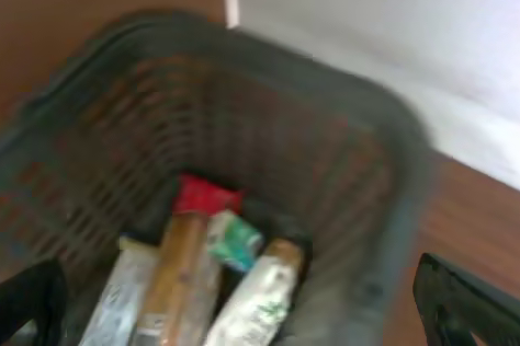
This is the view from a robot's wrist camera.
The approach-axis offset between the TCP and the brown tube at <179, 274> is twenty-three centimetres.
In the left-right direction, the brown tube at <179, 274> is displaced from the claw by seven centimetres left.
